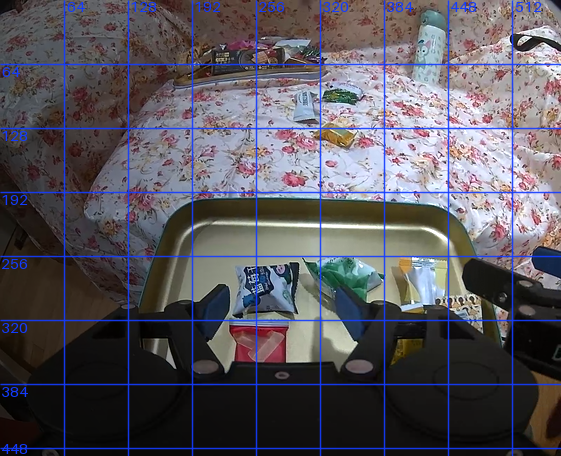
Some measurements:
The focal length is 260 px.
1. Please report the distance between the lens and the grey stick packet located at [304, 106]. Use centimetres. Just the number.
35.5
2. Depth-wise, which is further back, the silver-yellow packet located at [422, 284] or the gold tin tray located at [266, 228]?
gold tin tray
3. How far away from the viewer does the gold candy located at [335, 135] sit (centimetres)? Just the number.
32.4
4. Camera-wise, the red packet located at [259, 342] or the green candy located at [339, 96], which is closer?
red packet
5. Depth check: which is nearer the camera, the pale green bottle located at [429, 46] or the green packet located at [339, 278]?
green packet
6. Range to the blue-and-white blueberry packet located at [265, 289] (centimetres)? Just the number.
20.9
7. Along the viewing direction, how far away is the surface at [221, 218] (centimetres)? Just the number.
27.9
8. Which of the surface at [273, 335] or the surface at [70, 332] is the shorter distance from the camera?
surface at [273, 335]
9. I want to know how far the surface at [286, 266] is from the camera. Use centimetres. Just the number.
22.6
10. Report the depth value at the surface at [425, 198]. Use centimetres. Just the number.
27.3
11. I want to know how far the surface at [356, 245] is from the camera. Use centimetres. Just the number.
26.2
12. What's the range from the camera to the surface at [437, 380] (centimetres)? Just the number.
4.8
